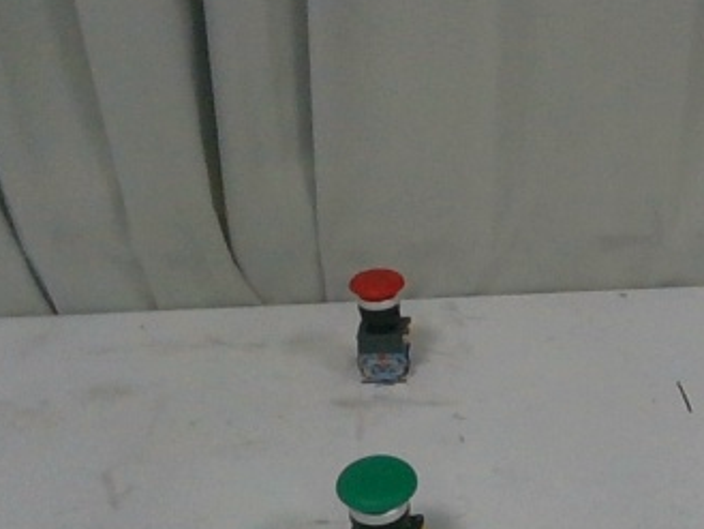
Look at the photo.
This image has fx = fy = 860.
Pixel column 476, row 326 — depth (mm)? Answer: 669 mm
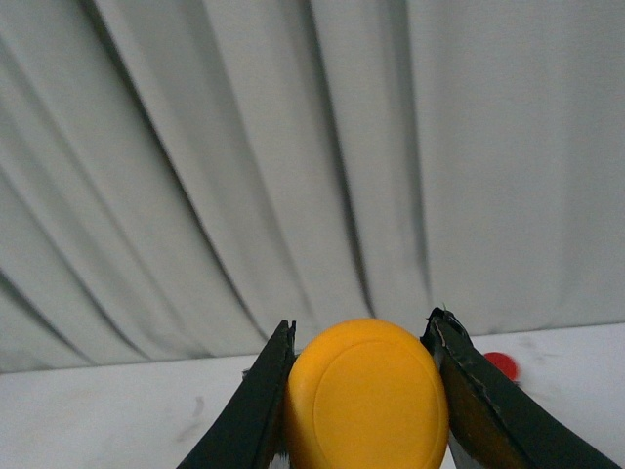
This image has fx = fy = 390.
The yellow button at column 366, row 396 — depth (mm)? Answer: 76 mm
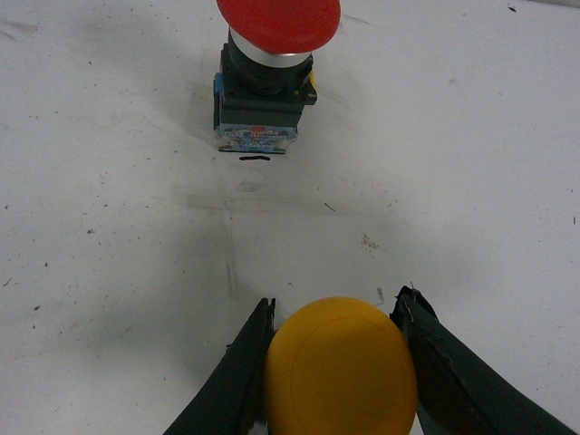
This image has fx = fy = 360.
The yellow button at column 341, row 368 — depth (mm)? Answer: 77 mm
